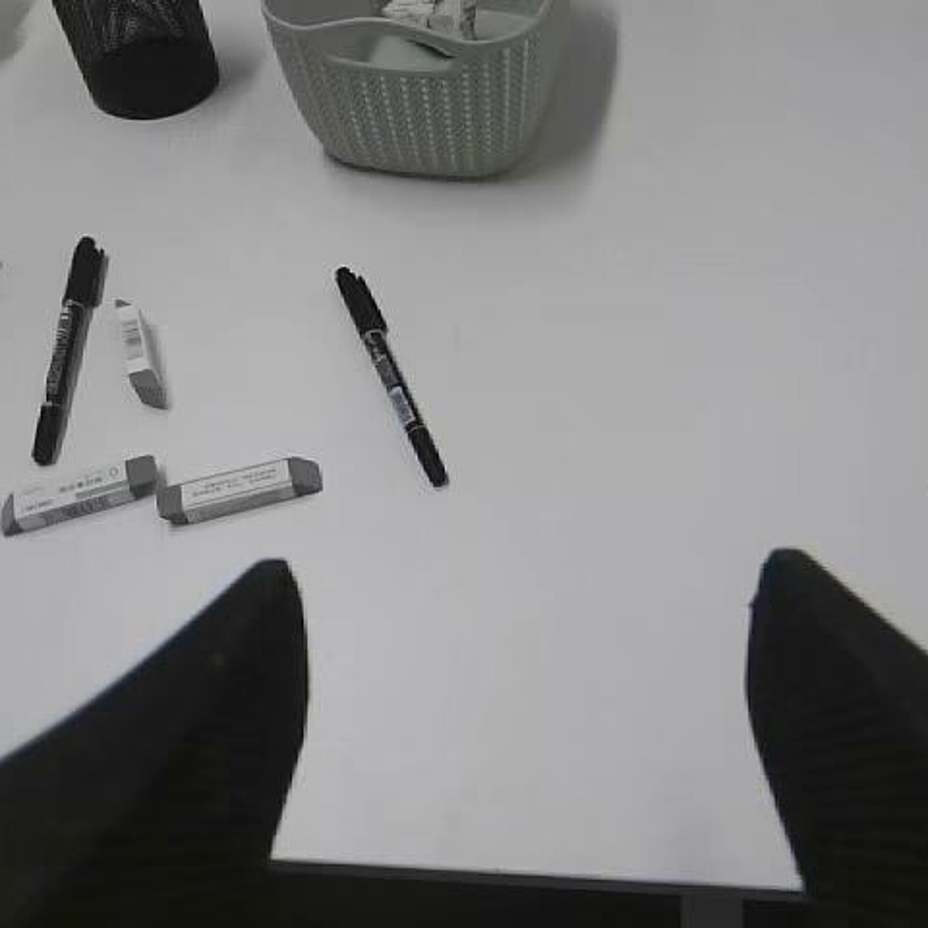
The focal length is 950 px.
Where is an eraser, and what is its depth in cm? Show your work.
Pixel: (236, 492)
Edges: (160, 510), (319, 470)
Apparent span = √((319 - 160)² + (510 - 470)²) = 164 px
Actual span ≈ 6.5 cm
Distance from the camera = focal length · actual span / apparent span = 950 · 6.5 / 164 = 37.7 cm
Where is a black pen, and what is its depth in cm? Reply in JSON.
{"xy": [366, 314], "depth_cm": 45.6}
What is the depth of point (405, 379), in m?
0.442
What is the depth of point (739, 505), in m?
0.399
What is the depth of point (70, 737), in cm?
7.9
